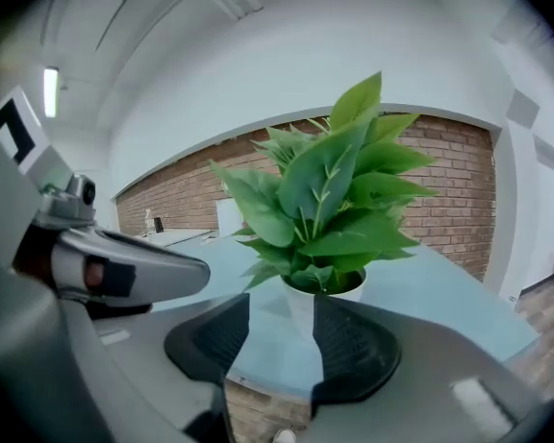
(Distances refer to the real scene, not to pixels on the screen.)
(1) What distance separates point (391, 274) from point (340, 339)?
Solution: 325 mm
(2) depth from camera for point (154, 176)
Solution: 1367 mm
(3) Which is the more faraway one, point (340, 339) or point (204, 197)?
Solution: Point (204, 197)
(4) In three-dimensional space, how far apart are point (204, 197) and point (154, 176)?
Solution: 911 mm
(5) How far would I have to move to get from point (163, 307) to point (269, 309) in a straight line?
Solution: 230 mm
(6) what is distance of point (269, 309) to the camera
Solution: 232 mm
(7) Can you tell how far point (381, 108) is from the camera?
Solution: 548 mm
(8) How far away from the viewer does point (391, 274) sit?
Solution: 277 mm
